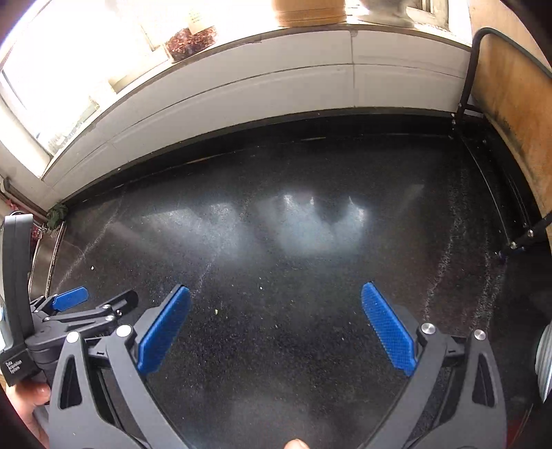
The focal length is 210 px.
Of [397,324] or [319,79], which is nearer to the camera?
[397,324]

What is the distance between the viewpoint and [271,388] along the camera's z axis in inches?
6.15

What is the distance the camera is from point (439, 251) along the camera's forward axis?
0.18 meters

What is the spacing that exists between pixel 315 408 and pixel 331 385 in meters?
0.03

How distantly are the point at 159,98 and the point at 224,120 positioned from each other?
0.15 meters

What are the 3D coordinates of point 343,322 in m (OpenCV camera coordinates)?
(0.061, 0.083, 0.174)

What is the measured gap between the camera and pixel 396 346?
69 mm

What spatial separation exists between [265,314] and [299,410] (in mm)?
102

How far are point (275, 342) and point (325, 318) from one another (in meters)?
0.05

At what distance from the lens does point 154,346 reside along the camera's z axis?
0.212 ft

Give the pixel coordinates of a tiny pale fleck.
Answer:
(92, 268)

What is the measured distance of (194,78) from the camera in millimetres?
283

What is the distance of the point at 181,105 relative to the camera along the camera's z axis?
0.32 m

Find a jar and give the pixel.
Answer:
(191, 40)

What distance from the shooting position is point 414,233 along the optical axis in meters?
0.20

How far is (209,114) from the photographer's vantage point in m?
0.33

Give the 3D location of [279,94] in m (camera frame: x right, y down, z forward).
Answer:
(0.006, -0.224, 0.300)

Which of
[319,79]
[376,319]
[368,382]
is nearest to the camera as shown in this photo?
[376,319]

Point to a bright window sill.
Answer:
[242,38]
